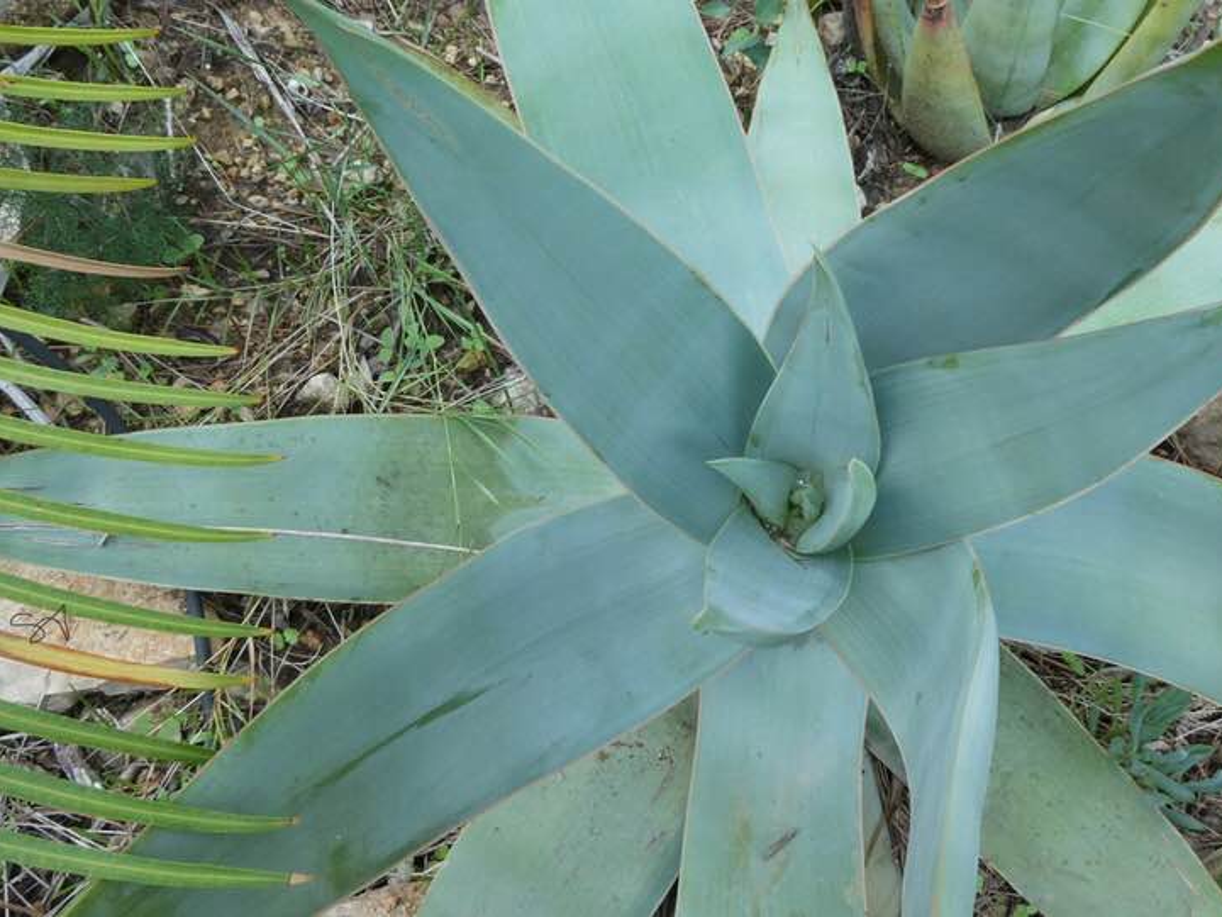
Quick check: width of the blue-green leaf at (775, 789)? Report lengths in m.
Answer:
0.072 meters.
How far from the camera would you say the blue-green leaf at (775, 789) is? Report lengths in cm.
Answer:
58.3 centimeters.
